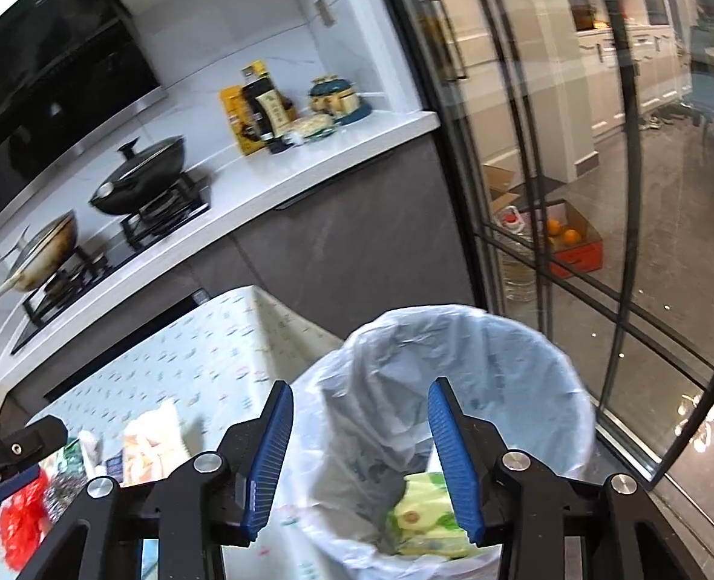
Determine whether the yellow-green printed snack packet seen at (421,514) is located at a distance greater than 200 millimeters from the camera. yes
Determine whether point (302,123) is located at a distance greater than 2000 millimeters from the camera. no
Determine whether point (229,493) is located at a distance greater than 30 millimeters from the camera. yes
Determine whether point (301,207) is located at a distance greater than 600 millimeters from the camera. yes
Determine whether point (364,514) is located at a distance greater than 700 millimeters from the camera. no
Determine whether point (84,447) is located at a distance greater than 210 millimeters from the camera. yes
